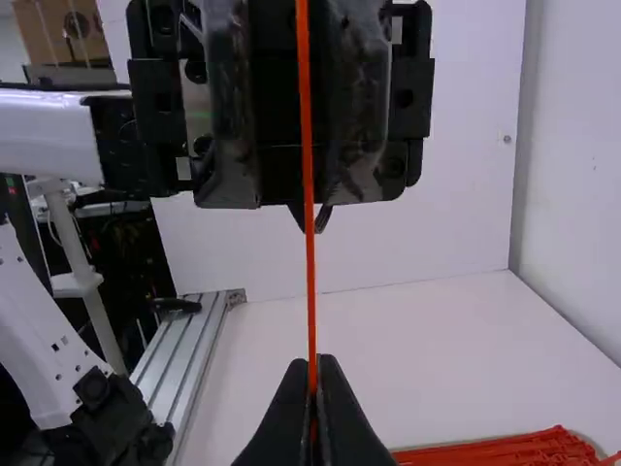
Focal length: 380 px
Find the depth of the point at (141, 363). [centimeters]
About 65.6 centimeters.
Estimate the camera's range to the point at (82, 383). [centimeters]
About 36.5 centimeters.
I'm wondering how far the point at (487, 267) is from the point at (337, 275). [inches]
About 13.5 inches.
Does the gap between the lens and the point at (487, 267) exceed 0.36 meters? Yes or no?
Yes.
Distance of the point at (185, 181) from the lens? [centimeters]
About 14.8 centimeters.
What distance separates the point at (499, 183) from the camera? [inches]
About 31.3 inches.
